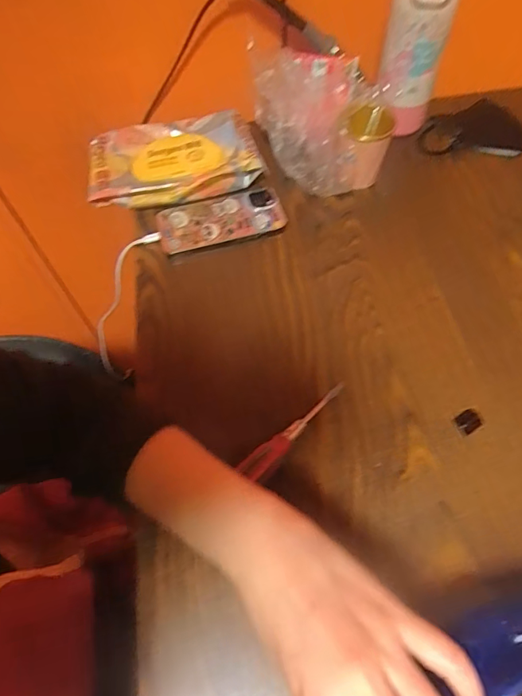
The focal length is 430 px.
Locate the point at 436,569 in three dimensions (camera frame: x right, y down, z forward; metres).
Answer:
(0.133, 0.168, 0.325)

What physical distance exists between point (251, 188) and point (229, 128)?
96 millimetres

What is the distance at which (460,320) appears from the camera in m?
0.45

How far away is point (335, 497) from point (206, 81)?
55.0cm

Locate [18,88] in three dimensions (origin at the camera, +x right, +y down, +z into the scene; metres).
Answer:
(-0.342, -0.366, 0.607)

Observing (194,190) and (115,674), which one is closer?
(115,674)

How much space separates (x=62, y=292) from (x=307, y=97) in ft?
2.28

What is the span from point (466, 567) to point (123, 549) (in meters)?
0.35

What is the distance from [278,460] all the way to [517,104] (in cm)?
62.2

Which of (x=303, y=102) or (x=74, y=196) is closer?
(x=303, y=102)

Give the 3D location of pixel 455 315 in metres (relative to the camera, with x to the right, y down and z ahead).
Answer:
(0.203, -0.034, 0.449)

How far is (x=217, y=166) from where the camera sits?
53.0 cm

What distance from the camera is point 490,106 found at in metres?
0.59

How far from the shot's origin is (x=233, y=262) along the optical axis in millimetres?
502

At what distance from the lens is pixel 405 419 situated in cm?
38.9

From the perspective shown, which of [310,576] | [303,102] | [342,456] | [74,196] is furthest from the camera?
[74,196]

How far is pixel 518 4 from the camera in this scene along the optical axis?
1.873 ft

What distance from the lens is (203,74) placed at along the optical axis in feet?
1.86

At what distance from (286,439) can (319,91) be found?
42.1 centimetres

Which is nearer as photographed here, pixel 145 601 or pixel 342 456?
pixel 145 601

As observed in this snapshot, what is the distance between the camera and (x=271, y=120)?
53.8 cm

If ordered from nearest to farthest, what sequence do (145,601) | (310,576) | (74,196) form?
(310,576) < (145,601) < (74,196)

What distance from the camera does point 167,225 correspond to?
526mm
